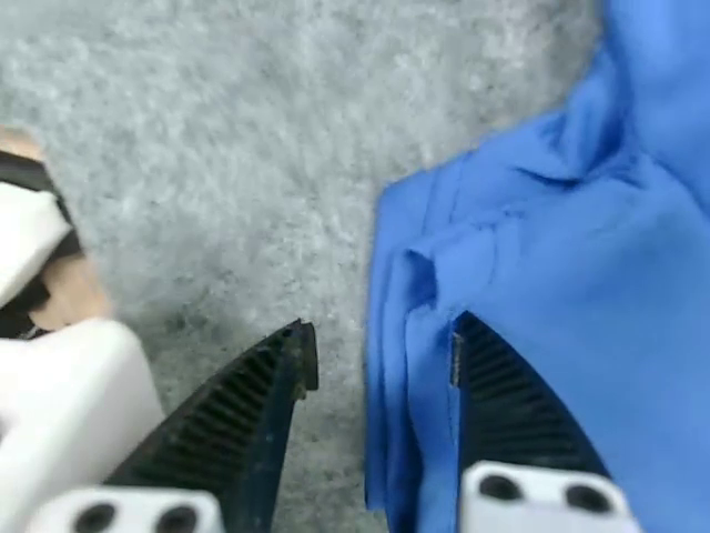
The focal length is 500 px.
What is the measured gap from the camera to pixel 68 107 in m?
0.104

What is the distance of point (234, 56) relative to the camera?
9.9 centimetres

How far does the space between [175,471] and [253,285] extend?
0.049 metres

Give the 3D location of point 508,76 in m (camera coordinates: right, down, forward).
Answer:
(0.032, -0.036, 0.100)

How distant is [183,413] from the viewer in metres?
0.094

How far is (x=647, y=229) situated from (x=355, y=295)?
6.7 cm

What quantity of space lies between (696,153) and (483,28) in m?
0.050

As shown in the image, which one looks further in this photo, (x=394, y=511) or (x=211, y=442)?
(x=394, y=511)

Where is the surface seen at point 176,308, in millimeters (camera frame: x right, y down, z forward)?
(-42, 12, 125)

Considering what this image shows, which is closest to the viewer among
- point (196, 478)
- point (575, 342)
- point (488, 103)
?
point (196, 478)

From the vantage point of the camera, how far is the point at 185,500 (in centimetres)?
7.3

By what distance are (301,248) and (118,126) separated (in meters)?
0.046

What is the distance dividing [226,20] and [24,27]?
4.0 centimetres

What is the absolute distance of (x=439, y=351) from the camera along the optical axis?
123 mm

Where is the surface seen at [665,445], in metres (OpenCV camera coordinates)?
(0.086, 0.050, 0.137)

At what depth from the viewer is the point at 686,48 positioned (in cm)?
9.2

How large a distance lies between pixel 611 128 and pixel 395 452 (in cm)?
9.4

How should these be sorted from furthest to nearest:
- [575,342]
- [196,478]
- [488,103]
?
[575,342] → [488,103] → [196,478]

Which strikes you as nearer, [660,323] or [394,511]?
[660,323]

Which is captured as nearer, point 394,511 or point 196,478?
point 196,478

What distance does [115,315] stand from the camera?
126 millimetres

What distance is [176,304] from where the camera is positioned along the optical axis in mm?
125

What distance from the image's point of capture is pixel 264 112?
104 millimetres
